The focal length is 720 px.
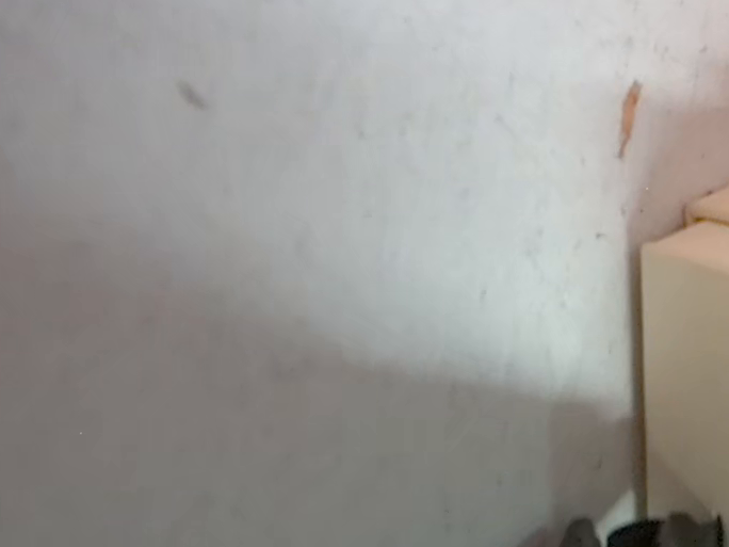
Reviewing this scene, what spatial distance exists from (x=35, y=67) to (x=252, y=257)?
0.02m

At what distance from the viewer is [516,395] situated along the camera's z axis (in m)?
0.09

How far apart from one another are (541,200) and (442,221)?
0.55 inches

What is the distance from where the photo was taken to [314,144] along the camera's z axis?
6.9 cm

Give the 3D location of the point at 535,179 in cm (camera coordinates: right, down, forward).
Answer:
(2.0, -1.0, 8.2)

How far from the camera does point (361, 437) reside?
0.08 meters

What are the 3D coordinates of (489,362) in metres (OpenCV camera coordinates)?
(0.015, 0.010, 0.086)

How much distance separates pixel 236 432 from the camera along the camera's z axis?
73mm

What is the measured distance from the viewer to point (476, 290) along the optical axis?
3.23 inches

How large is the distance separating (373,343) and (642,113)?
44mm

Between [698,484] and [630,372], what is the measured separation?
0.02 metres

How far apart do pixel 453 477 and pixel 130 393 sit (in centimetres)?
3.6

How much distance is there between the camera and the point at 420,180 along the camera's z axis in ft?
0.25

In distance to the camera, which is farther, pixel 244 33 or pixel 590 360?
pixel 590 360

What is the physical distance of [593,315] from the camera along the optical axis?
9.3 cm

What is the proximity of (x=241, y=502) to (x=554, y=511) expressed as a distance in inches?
1.71

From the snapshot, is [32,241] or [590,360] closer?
[32,241]

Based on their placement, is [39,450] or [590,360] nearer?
[39,450]

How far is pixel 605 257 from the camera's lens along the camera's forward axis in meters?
0.09

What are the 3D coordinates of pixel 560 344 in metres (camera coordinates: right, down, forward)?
(0.025, 0.009, 0.091)

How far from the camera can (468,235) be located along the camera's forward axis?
0.08m
